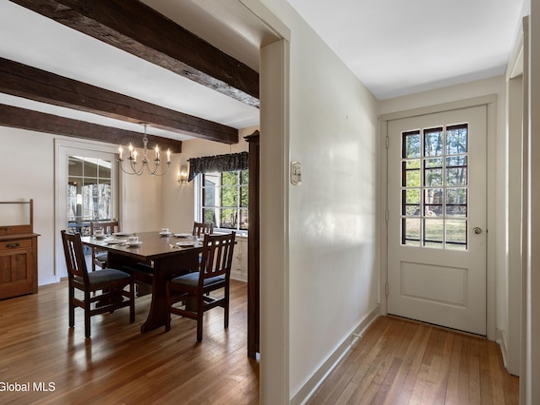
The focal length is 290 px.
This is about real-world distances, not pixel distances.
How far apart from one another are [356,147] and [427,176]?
870mm

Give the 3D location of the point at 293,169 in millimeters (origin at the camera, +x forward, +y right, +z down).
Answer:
(1676, 133, -188)

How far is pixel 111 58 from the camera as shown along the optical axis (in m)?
2.34

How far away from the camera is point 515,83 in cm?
220

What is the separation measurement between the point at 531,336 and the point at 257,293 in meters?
1.66

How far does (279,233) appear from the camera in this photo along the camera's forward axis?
161cm

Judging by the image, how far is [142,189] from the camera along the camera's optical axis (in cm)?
546

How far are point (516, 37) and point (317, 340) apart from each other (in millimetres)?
2325

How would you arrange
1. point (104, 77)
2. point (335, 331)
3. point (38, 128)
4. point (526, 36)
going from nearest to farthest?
point (526, 36)
point (335, 331)
point (104, 77)
point (38, 128)

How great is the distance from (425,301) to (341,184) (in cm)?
163

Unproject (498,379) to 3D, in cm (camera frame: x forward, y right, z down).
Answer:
(206, 159, 123)

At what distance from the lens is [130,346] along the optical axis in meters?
2.43

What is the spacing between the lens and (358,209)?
2.68 meters

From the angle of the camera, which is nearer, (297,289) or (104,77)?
(297,289)

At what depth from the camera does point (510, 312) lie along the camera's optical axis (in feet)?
7.09

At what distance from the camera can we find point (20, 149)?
4020 mm

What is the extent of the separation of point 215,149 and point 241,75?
262 centimetres

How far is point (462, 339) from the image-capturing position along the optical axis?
8.66 ft

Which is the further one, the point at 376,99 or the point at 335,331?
the point at 376,99

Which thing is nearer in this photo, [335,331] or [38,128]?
[335,331]

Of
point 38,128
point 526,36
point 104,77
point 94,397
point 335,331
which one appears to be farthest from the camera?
point 38,128

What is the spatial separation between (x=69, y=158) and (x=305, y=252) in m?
4.50

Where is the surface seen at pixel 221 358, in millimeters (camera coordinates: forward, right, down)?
(2280, -378, 1226)
